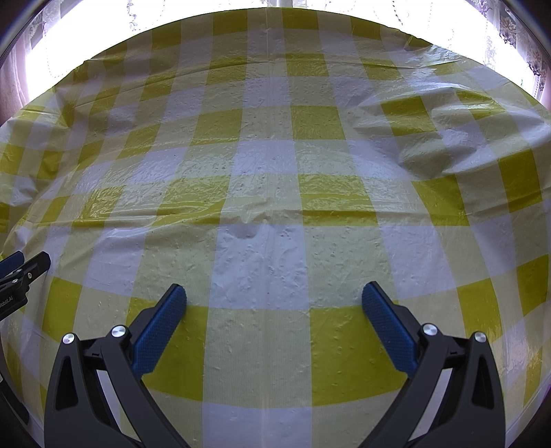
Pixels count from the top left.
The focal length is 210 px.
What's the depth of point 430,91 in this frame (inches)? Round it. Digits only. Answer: 7
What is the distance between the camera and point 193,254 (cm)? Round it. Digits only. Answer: 13
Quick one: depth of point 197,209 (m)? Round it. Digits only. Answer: 0.15
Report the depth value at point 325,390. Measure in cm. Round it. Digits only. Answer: 8
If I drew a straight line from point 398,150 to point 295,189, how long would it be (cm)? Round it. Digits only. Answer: 13
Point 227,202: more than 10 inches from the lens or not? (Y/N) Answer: N
